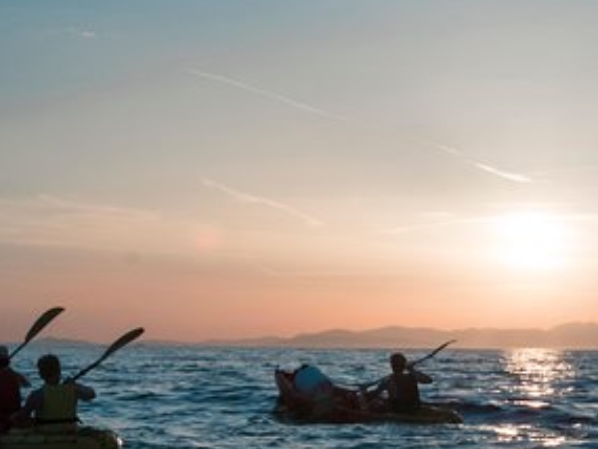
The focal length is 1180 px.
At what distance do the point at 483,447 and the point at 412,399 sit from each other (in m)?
4.25

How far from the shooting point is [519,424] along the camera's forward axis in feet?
111

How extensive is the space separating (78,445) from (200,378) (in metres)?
51.3

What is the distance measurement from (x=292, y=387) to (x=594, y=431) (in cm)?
835

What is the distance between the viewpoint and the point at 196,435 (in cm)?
3014

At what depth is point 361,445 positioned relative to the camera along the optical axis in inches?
1051

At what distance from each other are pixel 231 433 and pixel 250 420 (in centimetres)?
437

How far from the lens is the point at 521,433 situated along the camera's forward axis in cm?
3070

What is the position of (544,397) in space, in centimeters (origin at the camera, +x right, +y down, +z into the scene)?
(1024, 725, 4856)

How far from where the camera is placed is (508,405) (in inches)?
1647

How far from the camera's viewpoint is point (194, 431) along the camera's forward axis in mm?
31536

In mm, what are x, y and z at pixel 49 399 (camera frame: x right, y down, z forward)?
(-4498, 3183, 21767)

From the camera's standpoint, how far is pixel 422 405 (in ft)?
101

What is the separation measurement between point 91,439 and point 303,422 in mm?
10919

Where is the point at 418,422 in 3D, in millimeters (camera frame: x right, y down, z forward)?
(3114, 5170, 30504)

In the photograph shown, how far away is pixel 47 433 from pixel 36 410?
0.58 meters

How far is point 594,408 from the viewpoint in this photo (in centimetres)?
4164

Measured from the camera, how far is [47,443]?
21728 millimetres
